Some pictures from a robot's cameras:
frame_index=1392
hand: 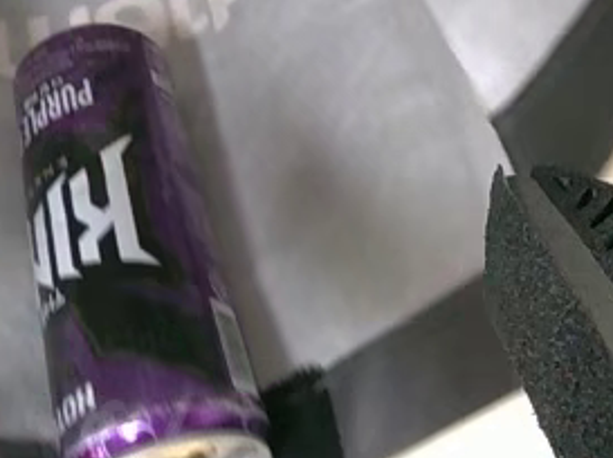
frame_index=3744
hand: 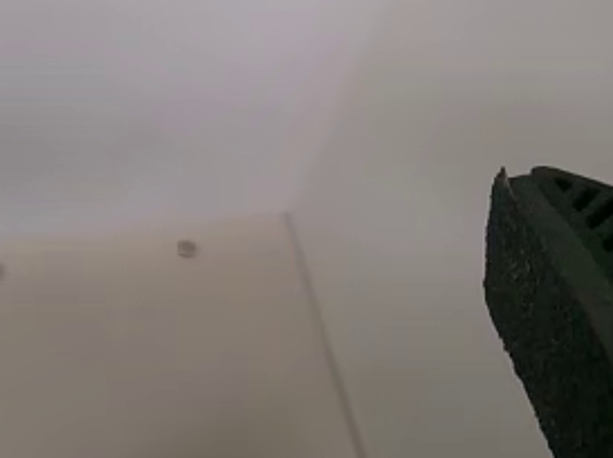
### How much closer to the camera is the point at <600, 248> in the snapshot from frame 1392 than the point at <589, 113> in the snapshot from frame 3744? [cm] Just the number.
27.3

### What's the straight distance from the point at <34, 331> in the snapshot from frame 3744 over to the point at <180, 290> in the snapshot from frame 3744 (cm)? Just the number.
10.7

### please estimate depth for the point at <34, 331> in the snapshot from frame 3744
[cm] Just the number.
59.8

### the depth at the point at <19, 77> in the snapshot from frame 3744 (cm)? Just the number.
47.8

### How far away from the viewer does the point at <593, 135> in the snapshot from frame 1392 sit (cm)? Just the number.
15.7

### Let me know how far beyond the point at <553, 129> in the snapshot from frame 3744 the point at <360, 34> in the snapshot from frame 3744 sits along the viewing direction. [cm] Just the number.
13.8

